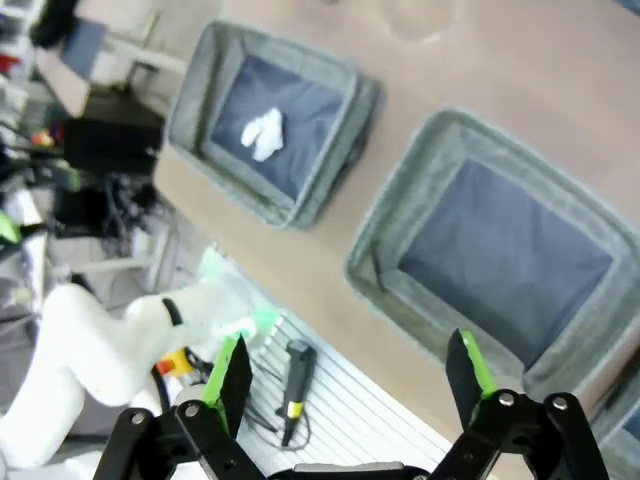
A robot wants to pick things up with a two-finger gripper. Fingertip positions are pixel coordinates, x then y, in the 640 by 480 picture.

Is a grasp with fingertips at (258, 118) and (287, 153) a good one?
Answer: Yes

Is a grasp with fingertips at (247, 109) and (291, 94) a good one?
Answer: No

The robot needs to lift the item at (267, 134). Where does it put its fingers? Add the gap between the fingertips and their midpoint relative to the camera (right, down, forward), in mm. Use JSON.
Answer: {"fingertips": [[263, 165], [282, 106]], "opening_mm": 90, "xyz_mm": [-66, -164, 510]}

